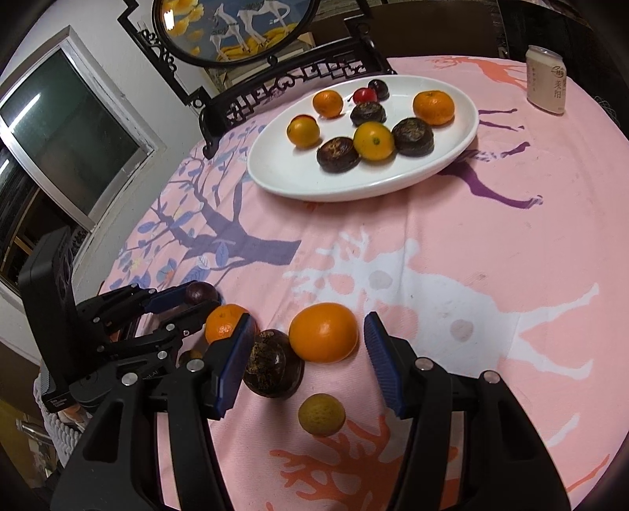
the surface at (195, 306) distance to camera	17.6 centimetres.
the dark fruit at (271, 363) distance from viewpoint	13.0 centimetres.
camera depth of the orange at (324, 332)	12.2 centimetres.
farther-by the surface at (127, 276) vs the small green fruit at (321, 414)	22.0 centimetres.
